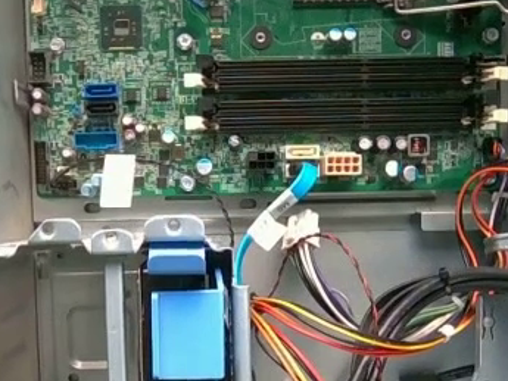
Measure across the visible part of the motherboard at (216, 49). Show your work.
Real size ≈ 24.6 cm
Endpoints: (30, 49), (502, 49)
Size in the image = 502 − 30 = 472 px
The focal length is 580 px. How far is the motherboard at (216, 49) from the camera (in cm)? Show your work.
Depth = focal length × real size ÷ size in the image = 580 × 24.6 ÷ 472 = 30.2 cm
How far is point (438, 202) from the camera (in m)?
0.318
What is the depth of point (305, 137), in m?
0.304
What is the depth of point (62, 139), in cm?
30.4
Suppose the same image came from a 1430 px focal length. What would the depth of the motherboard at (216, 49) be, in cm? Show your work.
Depth = focal length × real size ÷ size in the image = 1430 × 24.6 ÷ 472 = 74.5 cm
